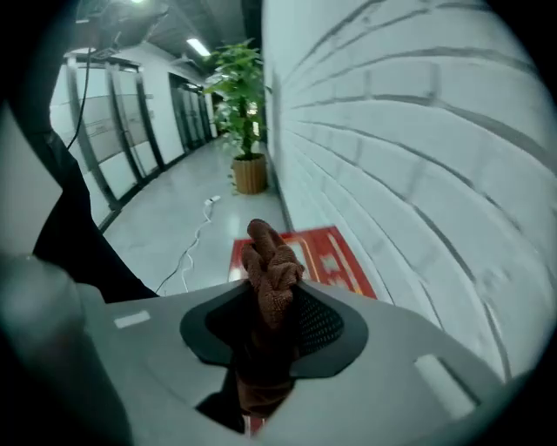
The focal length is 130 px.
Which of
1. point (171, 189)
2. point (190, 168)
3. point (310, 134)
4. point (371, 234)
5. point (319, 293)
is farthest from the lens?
point (190, 168)

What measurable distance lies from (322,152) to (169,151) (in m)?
3.89

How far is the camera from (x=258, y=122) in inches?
40.31

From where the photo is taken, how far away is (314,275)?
15.5cm

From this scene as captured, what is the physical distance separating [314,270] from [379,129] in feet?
0.74

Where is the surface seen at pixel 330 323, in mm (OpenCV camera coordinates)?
(30, 59, 61)

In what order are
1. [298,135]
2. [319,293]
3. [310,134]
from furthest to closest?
[298,135] → [310,134] → [319,293]

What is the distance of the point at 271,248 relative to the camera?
0.367 feet

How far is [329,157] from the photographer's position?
31.1 centimetres

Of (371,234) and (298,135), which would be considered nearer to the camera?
(371,234)

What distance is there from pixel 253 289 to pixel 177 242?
3.807ft

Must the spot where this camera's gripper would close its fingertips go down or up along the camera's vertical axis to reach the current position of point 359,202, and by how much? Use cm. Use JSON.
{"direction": "up", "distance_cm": 8.7}

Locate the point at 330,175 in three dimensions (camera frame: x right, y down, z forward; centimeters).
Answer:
(13.6, -11.9, 32.3)

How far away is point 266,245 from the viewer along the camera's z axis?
0.11 meters

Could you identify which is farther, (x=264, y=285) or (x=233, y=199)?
(x=233, y=199)

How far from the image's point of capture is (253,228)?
120 mm

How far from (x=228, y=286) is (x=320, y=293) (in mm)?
65

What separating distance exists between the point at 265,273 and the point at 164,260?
1117 millimetres

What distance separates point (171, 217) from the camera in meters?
1.16

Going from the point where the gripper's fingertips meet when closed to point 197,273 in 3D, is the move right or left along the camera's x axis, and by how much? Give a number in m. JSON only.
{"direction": "left", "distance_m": 0.511}

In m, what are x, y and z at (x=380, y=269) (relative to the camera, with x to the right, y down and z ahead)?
(0.167, 0.080, 0.176)

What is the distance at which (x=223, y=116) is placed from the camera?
2.863 ft

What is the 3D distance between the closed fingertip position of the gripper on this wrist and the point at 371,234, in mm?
194

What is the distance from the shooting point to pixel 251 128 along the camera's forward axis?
1.06m

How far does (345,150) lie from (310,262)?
0.24m

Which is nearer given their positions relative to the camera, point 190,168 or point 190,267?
point 190,267

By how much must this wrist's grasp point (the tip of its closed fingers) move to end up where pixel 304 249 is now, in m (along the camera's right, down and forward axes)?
(0.045, -0.011, 0.083)
